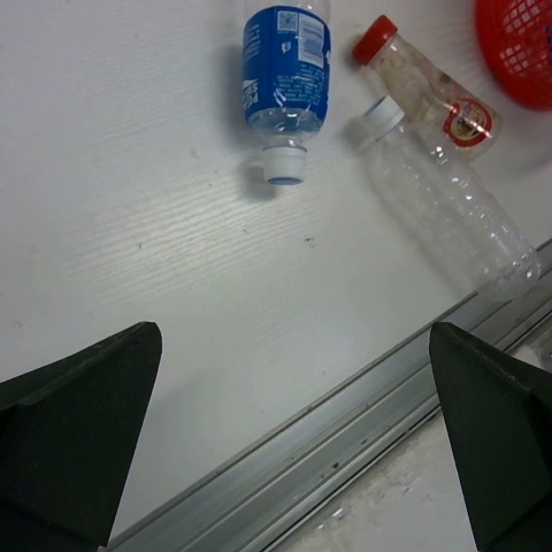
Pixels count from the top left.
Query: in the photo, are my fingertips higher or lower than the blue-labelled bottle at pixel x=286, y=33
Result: lower
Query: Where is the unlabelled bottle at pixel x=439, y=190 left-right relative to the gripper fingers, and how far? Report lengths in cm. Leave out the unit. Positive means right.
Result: +11.6
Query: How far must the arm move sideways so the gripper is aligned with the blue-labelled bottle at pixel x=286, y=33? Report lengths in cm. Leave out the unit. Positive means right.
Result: -1.0
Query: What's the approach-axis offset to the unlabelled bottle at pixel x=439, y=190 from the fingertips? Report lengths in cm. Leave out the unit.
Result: 22.2
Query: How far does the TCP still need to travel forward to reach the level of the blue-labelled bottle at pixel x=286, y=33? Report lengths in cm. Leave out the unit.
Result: 23.3
